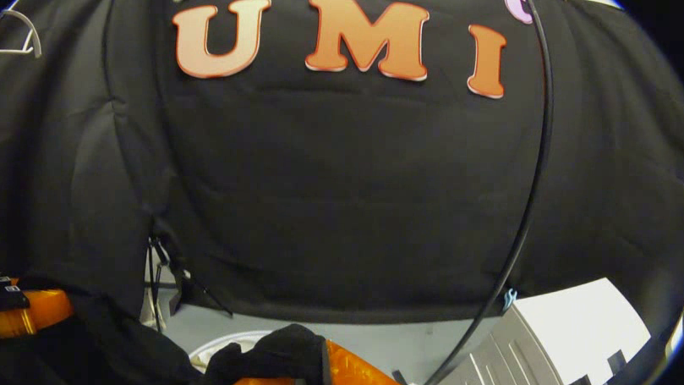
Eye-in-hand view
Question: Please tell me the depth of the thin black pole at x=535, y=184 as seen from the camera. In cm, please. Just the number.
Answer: 40.2

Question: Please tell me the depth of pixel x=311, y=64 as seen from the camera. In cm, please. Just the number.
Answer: 75.3

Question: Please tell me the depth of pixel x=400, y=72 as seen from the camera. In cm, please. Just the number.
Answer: 78.9

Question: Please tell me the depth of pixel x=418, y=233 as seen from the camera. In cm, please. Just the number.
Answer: 96.2

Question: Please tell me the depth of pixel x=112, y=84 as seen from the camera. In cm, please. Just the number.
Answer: 57.4

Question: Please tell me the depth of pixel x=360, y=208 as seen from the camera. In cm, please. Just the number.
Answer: 92.3

